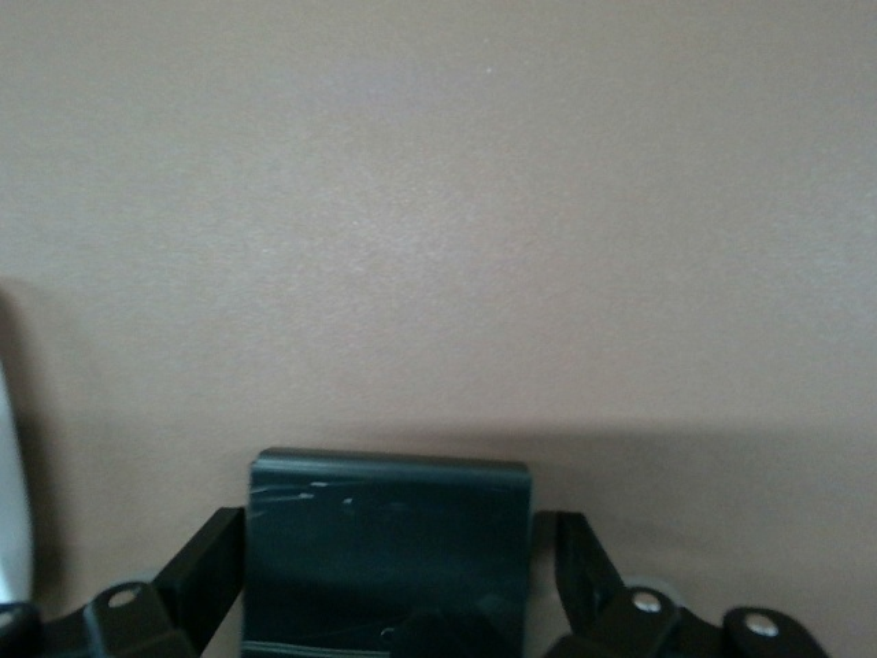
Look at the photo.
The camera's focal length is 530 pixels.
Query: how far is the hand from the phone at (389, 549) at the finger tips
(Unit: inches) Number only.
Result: 1.3
